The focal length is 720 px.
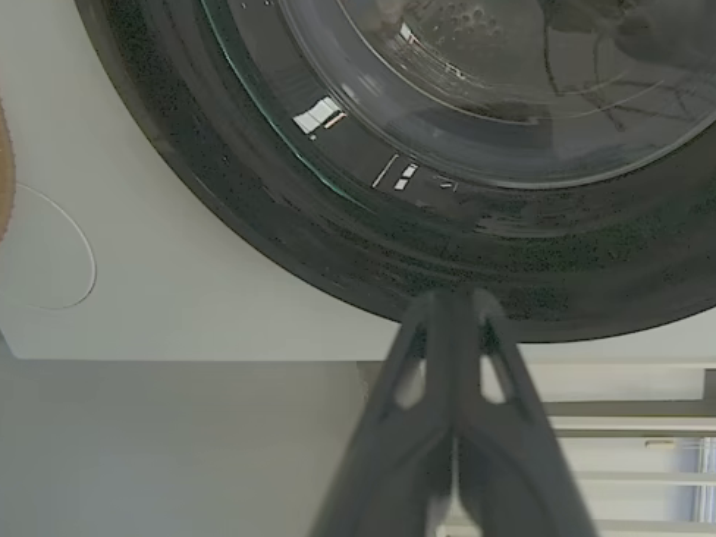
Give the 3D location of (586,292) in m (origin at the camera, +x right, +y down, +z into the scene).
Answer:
(0.127, 0.014, 0.391)

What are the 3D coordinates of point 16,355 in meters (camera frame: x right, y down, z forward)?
(-0.263, 0.066, 0.611)

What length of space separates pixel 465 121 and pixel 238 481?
761 mm

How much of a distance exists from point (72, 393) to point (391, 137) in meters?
0.46

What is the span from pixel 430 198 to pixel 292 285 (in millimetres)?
135

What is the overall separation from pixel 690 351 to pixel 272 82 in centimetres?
30.9

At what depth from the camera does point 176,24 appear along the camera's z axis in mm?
366

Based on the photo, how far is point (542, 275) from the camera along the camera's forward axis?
396mm

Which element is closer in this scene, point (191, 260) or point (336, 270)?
point (336, 270)

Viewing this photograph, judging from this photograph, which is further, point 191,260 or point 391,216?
point 191,260

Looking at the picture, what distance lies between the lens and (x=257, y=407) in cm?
109.8

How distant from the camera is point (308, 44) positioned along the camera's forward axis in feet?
1.31

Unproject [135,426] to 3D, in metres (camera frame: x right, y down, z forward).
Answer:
(-0.229, 0.162, 0.816)

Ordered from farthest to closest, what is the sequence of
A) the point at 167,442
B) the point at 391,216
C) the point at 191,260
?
the point at 167,442
the point at 191,260
the point at 391,216

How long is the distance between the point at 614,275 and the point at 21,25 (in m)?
0.37

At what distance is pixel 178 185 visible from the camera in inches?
18.60

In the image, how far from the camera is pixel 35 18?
0.43 meters

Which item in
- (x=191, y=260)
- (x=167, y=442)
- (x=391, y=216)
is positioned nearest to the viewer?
(x=391, y=216)

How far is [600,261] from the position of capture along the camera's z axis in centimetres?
38.5

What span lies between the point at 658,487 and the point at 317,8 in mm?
1666

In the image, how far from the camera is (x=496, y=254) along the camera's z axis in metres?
0.40

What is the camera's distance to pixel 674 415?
161.7 centimetres
